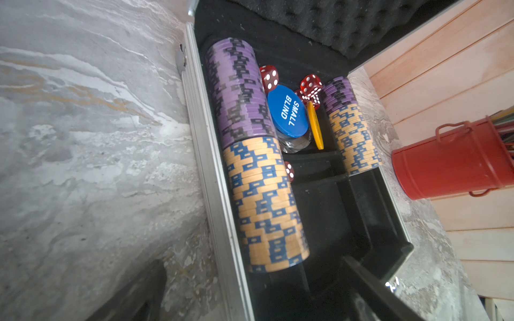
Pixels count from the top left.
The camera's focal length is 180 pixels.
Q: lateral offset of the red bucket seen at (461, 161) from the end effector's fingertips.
Right by 288 mm
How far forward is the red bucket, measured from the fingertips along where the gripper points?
160 mm
